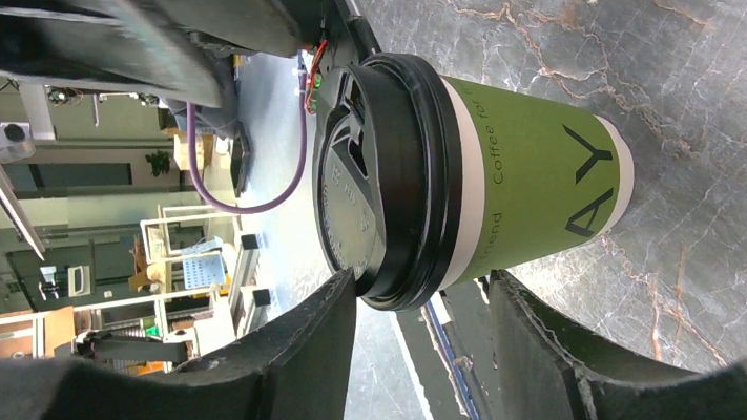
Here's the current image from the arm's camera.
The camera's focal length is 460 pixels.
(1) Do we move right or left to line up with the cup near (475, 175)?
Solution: Hmm, right.
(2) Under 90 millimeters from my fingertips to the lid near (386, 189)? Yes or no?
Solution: Yes.
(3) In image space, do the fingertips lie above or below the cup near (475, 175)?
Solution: In the image, the fingertips are below the cup near (475, 175).
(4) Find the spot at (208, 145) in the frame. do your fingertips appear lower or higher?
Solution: The fingertips are lower in the frame.
